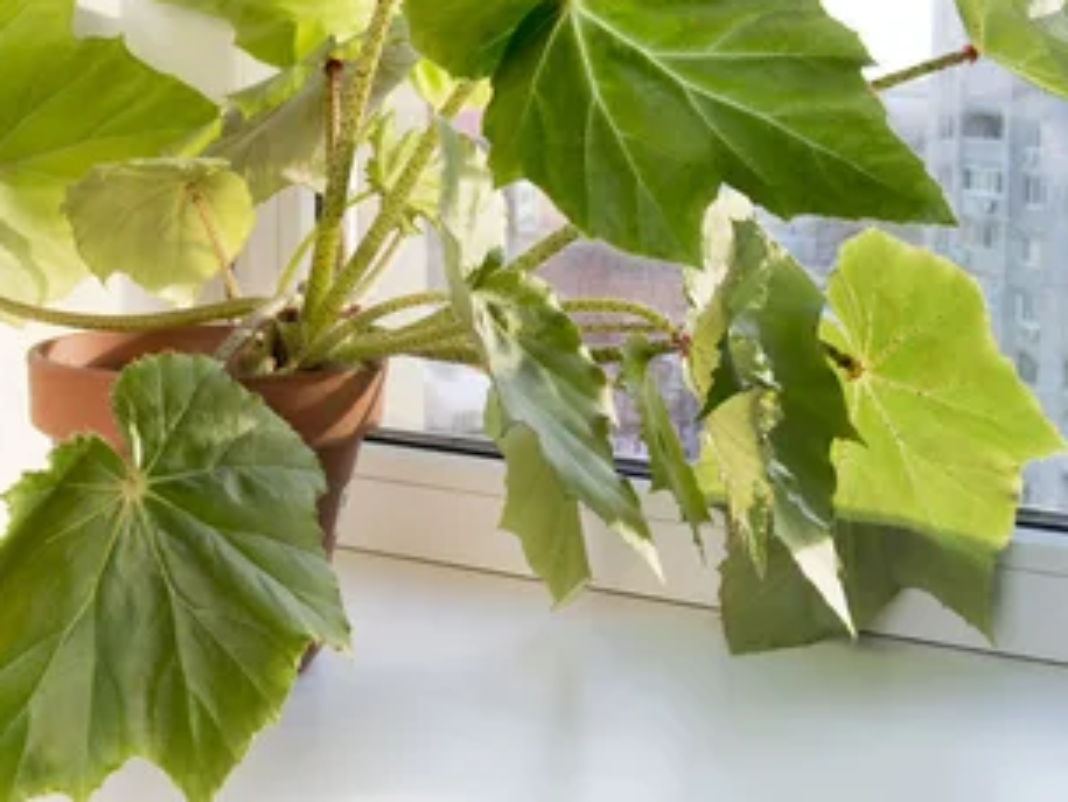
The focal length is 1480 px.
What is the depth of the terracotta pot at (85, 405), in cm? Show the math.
Edge pixels: (27, 353), (356, 464)
Actual size ≈ 17.8 cm
Apparent size = √((356 - 27)² + (464 - 353)²) = 347 px
Depth = focal length · actual size / apparent size = 1480 · 17.8 / 347 = 75.9 cm
